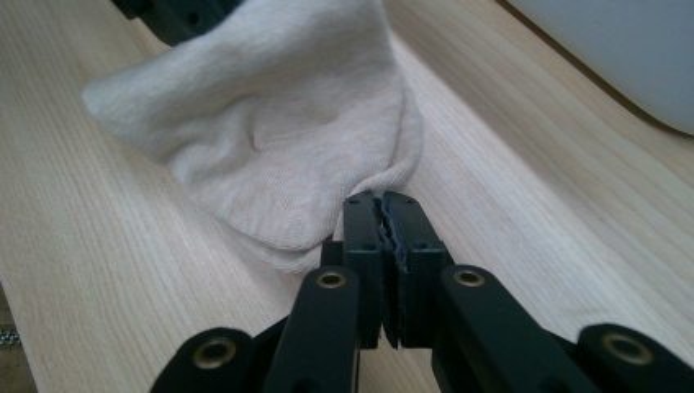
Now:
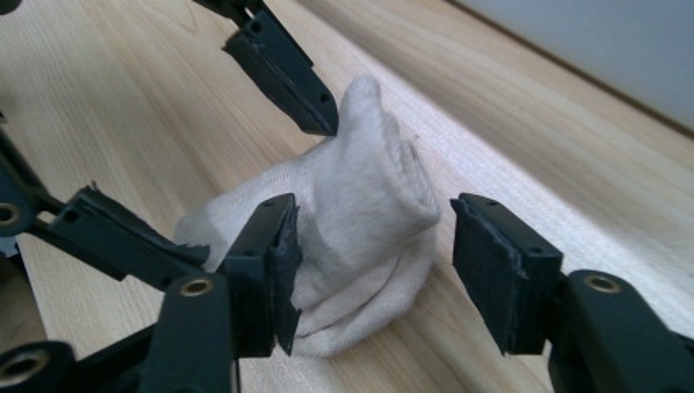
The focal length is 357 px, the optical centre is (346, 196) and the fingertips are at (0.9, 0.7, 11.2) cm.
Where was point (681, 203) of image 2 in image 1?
[605, 160]
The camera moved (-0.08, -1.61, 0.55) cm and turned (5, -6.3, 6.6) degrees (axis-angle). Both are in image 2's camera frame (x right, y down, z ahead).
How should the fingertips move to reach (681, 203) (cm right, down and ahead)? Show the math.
Same point in image 1: (605, 160)
Lens distortion: small
With the camera's turn undone = (605, 160) rotated by (-5, 6.3, -6.6) degrees = (663, 155)
Disparity in y = 155 − 203 = -48 px
Pixels from centre = 155 − 196 = -41 px
Depth = (focal length × move down − pixels from centre × move ahead) ÷ disparity = (357 × (-1.61) − (-41) × 0.55) ÷ (-48) = (-574.77 − (-22.55)) ÷ (-48) = -552.22 ÷ (-48) = 11.5 cm
Right of the camera = (x − centre x) × depth ÷ focal length = (681 − 346) × 11.5 ÷ 357 = 10.8 cm
Down from the camera = (y − centre y) × depth ÷ focal length = (203 − 196) × 11.5 ÷ 357 = 0.2 cm
From the fingertips = (right, down, depth) − fingertips = (10.8, 0.2, 11.5) − (0.9, 0.7, 11.2) = (9.9, -0.5, 0.3) cm
Between the fingers? no
